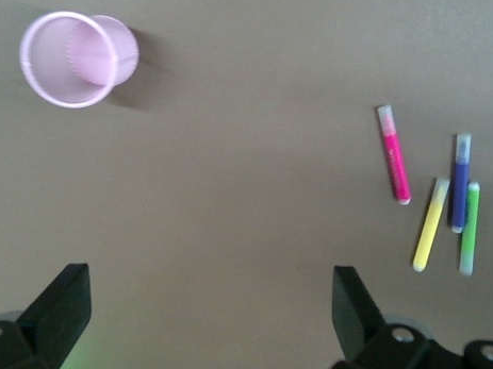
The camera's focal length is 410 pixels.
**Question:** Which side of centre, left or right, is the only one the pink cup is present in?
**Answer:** left

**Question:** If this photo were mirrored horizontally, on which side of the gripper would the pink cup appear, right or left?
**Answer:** right

